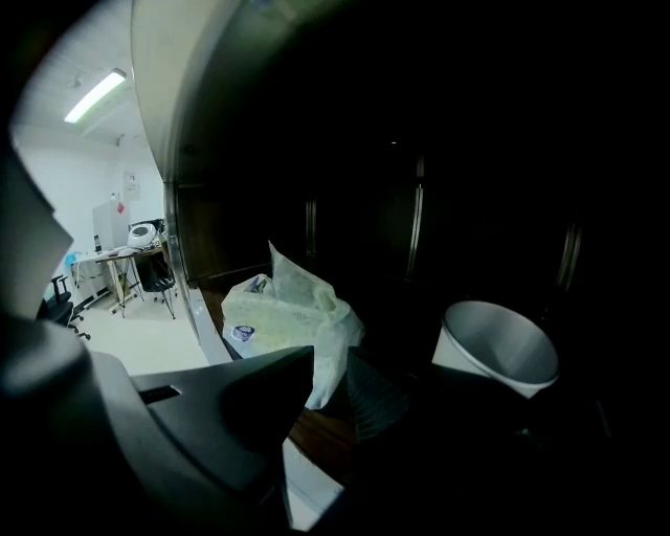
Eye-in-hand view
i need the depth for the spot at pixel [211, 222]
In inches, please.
12.6 in from the camera.
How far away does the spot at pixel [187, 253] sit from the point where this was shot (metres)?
The spot at pixel [187, 253] sits about 0.288 m away.
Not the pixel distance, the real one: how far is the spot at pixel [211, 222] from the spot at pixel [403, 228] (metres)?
It comes to 0.454 m.
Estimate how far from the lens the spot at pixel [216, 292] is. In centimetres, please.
About 27.4 cm from the camera.
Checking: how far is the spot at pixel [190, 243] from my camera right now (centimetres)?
Maybe 28.8 cm.
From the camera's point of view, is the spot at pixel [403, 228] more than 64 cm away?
no
